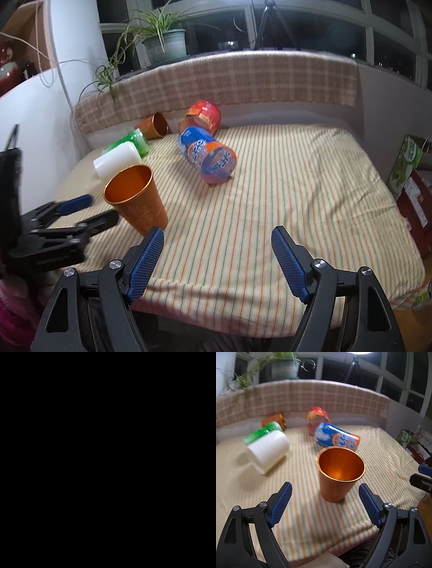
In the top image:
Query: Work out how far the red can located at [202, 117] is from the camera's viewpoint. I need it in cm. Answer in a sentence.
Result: The camera is separated from the red can located at [202, 117] by 35.4 centimetres.
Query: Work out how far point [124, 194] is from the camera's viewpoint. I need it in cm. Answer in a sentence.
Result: The camera is separated from point [124, 194] by 22.5 centimetres.
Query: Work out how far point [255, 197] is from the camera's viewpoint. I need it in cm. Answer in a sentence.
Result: The camera is separated from point [255, 197] by 25.4 centimetres.
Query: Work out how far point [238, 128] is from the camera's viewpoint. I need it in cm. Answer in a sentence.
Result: The camera is separated from point [238, 128] by 43.4 centimetres.
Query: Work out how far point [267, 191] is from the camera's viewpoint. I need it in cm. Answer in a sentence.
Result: The camera is separated from point [267, 191] by 25.7 centimetres.
